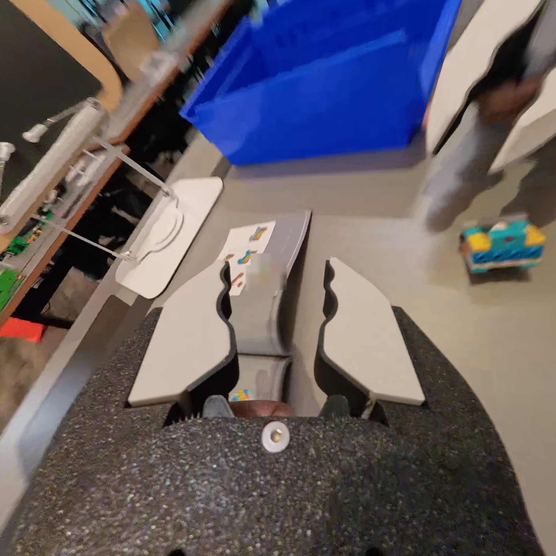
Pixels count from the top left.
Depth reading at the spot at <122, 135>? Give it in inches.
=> 51.4 inches.
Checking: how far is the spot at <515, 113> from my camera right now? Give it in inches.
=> 7.3 inches.
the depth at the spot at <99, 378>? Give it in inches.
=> 2.6 inches.
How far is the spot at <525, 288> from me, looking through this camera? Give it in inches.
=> 6.1 inches.
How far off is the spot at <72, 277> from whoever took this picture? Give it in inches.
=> 106.8 inches.
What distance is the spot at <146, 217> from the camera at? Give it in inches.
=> 18.6 inches.
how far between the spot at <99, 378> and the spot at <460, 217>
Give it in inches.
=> 9.8 inches.
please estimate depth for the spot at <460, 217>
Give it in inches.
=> 7.6 inches.
